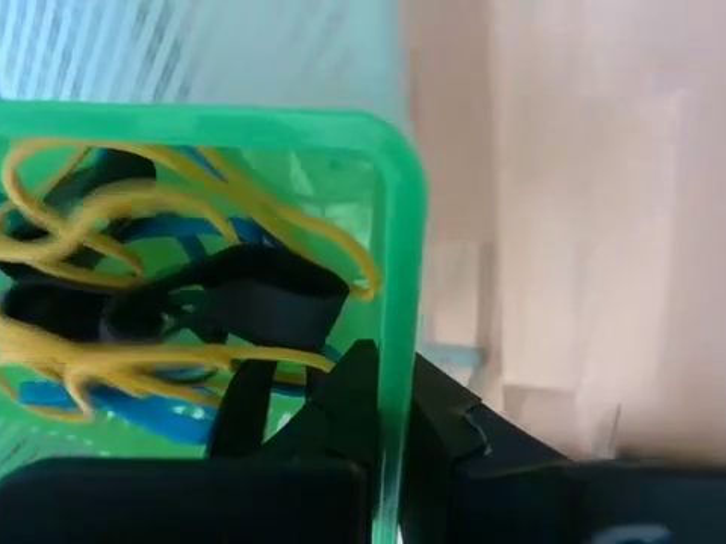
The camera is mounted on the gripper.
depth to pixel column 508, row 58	289 millimetres
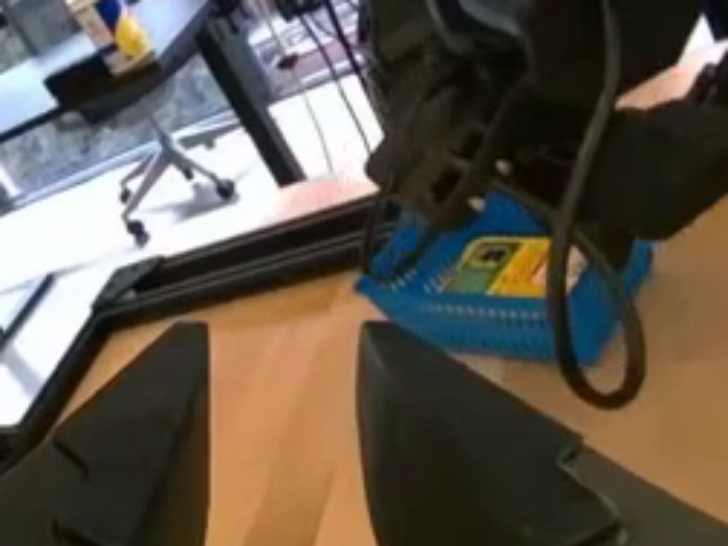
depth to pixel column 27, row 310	3163 millimetres
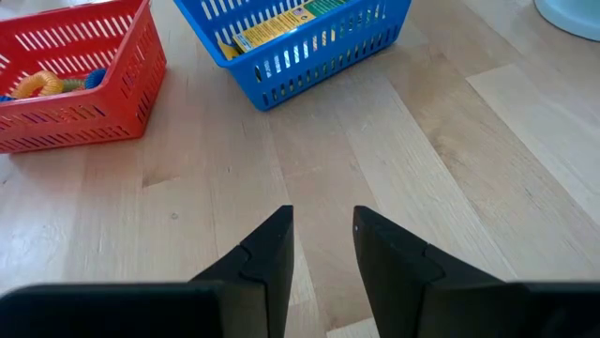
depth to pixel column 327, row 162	193 millimetres
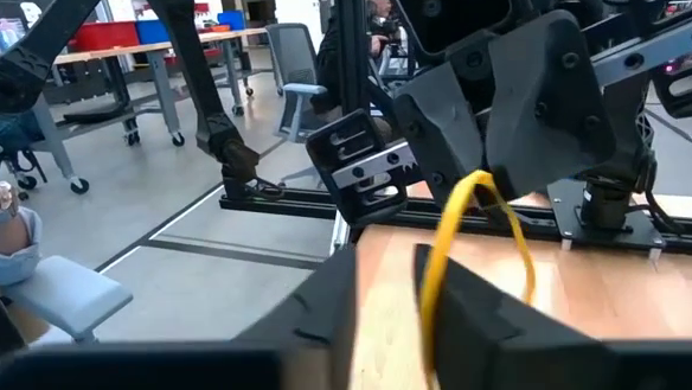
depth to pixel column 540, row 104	136 millimetres
